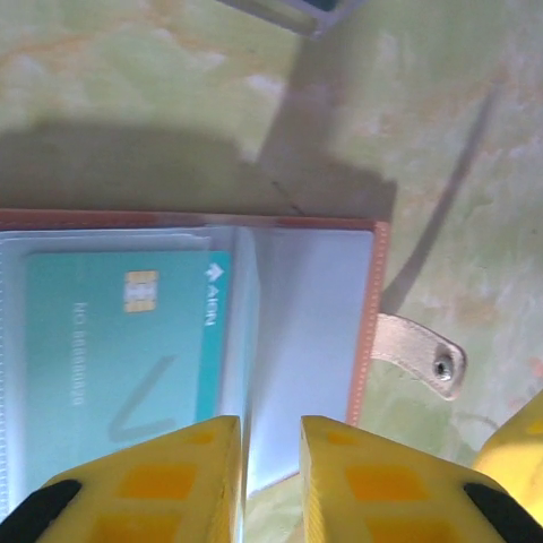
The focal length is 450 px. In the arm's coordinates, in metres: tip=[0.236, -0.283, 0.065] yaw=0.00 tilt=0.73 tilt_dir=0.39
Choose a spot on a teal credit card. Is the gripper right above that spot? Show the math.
Teal credit card: at (125, 327)
Going straight down, the gripper lands at: (181, 349)
Gap right in the picture ≈ -0.015 m
Gap up in the picture ≈ 0.010 m
Picture right, in the arm's axes = (cos(yaw), sin(yaw)) = (cos(0.00), sin(0.00)) = (1.000, 0.000)
Picture up, in the arm's axes = (-sin(yaw), cos(yaw)) = (0.000, 1.000)
Move = gap right * picture right + gap up * picture up = -0.015 * (1.000, 0.000) + 0.010 * (0.000, 1.000) = (-0.015, 0.010) m
New position = tip + move = (0.236, -0.283) + (-0.015, 0.010) = (0.221, -0.273) m
Length of the move = sqrt((-0.015)^2 + 0.010^2) = 0.018 m
Lined up (within 0.02 m)? 0.018 < 0.02, so yes
